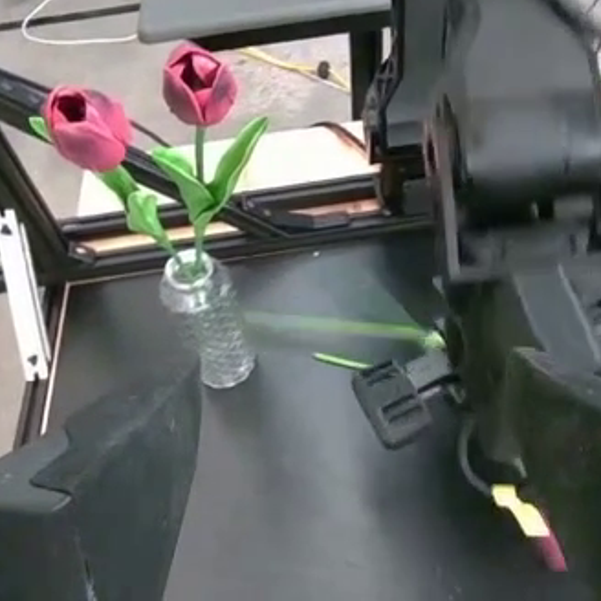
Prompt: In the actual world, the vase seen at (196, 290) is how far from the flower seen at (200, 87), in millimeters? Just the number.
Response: 182

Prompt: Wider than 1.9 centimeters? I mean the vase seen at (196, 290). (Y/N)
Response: Y

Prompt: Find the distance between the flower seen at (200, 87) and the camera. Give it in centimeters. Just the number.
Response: 26.7

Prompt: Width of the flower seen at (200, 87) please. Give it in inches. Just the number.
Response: 1.3

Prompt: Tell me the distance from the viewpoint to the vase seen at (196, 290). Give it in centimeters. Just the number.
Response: 41.8

